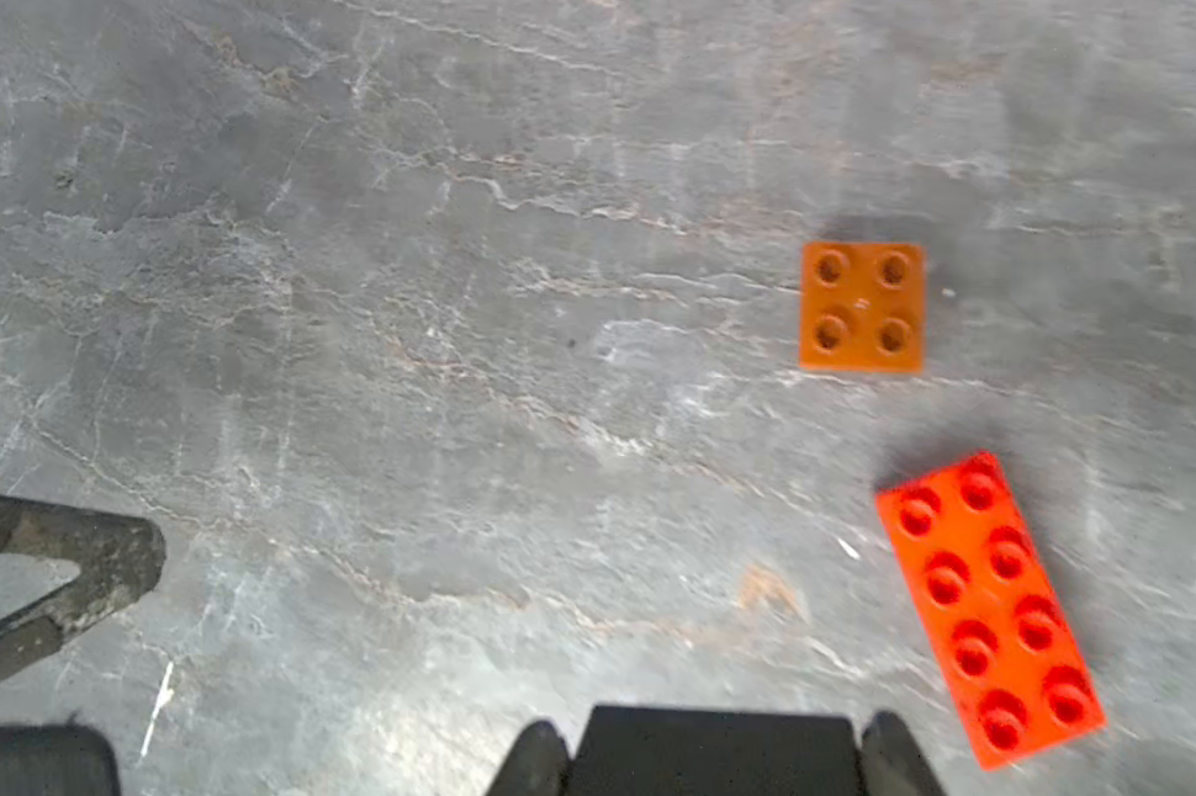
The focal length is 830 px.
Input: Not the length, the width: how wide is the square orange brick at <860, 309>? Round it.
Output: 3 centimetres
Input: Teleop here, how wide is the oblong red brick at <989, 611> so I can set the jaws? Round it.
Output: 3 centimetres
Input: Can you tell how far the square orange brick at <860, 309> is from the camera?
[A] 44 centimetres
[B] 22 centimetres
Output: [B]
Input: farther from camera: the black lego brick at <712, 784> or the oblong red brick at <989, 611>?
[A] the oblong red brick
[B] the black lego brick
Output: [A]
